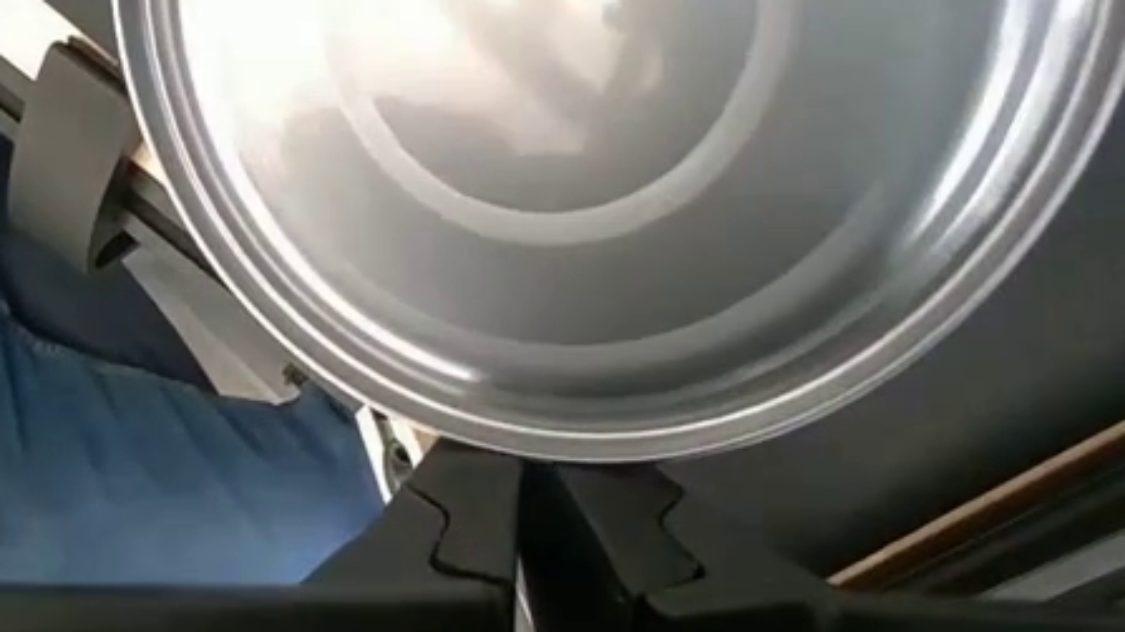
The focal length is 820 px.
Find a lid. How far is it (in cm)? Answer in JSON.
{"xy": [627, 91], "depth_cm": 9.9}
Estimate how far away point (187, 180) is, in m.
0.094
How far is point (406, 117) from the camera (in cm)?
10.1
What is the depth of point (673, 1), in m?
0.096
